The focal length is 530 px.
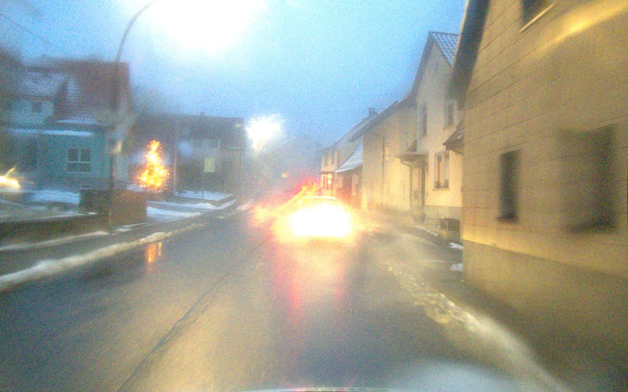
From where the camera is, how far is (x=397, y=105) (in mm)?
29720

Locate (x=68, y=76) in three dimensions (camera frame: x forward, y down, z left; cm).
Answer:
(3925, -821, 1862)

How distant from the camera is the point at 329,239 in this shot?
15.0 meters

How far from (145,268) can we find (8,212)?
523 cm

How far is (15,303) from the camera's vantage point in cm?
735

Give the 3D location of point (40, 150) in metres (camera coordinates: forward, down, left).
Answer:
(34.86, -2.70, 18.38)

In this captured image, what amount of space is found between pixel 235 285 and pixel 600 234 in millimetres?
5539

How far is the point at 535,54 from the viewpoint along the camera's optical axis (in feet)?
20.9

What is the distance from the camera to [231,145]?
6578cm

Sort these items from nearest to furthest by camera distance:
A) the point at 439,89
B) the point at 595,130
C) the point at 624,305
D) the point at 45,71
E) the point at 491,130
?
the point at 624,305 < the point at 595,130 < the point at 491,130 < the point at 439,89 < the point at 45,71

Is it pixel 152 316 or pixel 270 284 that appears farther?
pixel 270 284

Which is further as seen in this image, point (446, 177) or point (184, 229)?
point (446, 177)

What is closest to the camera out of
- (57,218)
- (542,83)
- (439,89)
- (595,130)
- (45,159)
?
(595,130)

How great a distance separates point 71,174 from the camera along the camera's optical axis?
36.3m

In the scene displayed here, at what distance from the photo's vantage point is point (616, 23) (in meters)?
4.67

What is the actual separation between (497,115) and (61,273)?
26.2ft

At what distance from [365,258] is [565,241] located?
7.16 meters

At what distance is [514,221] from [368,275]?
11.7ft

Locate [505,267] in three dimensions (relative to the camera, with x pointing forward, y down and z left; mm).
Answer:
(7250, 976, -2556)

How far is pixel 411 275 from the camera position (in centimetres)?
967

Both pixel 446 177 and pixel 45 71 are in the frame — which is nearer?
pixel 446 177

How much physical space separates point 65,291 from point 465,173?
21.5ft

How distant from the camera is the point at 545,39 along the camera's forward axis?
6.04 meters
